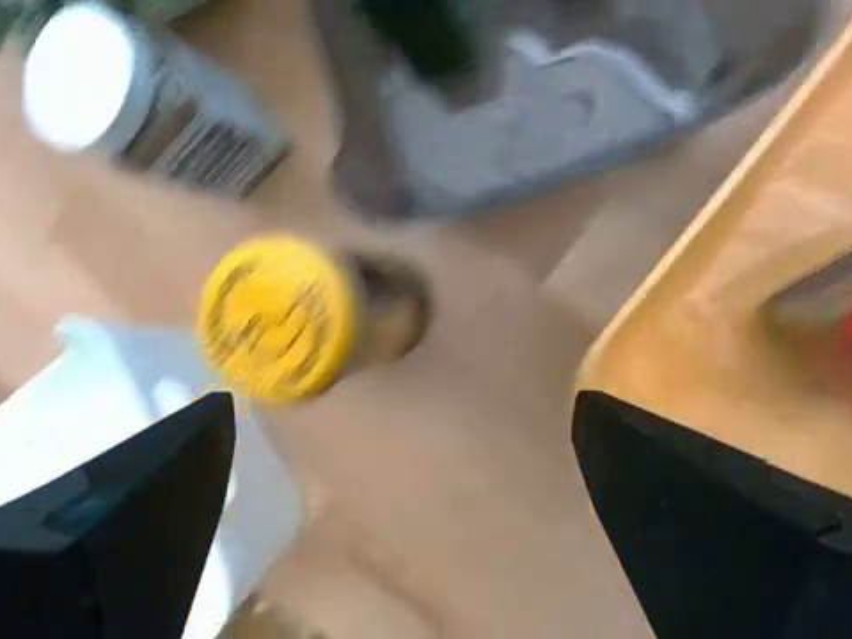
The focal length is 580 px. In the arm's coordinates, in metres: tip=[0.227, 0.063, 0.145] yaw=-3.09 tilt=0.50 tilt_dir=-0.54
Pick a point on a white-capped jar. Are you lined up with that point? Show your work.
White-capped jar: pixel (121, 96)
Where the gripper would land: (534, 337)
Error right in the image ≈ -0.116 m
Error up in the image ≈ 0.084 m
Image right, in the arm's axes = (cos(yaw), sin(yaw)) = (cos(-3.09), sin(-3.09)) = (-0.999, -0.052)
Image up, in the arm's axes = (-sin(yaw), cos(yaw)) = (0.052, -0.999)
Move = error right · image right + error up · image up = -0.116 · (-0.999, -0.052) + 0.084 · (0.052, -0.999) = (0.120, -0.078) m
Target = tip + move = (0.227, 0.063) + (0.120, -0.078) = (0.347, -0.015) m
Length of the move = √(0.120² + (-0.078)²) = 0.143 m
Lined up (within 0.02 m)? 0.143 ≥ 0.02, so no
